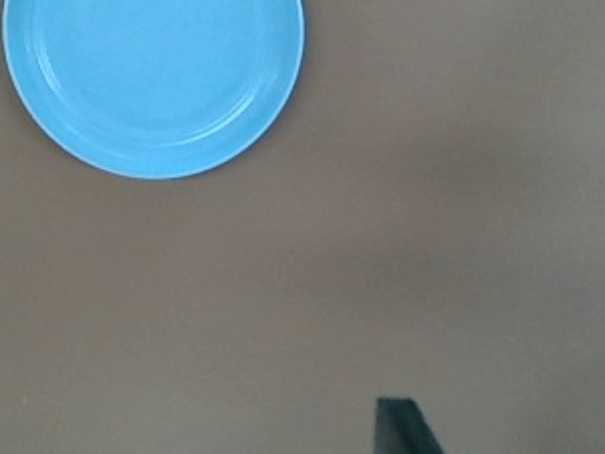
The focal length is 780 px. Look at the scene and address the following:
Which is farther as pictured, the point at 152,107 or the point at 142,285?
the point at 142,285

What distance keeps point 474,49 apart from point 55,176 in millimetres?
310

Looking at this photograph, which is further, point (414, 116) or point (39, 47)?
point (414, 116)

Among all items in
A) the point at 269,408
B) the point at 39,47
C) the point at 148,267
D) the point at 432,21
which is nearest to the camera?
the point at 39,47

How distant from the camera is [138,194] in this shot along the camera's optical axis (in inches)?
22.03

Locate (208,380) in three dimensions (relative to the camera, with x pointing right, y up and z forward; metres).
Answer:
(-0.074, -0.118, 0.620)

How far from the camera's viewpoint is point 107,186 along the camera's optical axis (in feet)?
1.821

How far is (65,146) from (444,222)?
28.0 cm

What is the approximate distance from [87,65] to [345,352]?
0.959ft

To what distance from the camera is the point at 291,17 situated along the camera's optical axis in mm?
512

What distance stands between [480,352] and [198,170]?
26.5cm

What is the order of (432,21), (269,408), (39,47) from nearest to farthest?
(39,47) → (432,21) → (269,408)

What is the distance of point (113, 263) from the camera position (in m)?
0.576

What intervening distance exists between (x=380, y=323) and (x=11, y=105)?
319mm

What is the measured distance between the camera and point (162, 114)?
534mm

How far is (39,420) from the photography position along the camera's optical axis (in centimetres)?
61.8

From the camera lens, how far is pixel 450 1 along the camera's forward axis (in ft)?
1.756

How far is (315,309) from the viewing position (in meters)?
0.608

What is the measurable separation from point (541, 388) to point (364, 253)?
0.605 feet

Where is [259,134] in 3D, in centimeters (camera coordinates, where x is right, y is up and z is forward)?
(-3.0, 6.4, 53.5)

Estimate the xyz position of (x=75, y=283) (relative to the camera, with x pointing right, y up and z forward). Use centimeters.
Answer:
(-17.0, -4.3, 57.9)

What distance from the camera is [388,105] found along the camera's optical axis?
21.93 inches
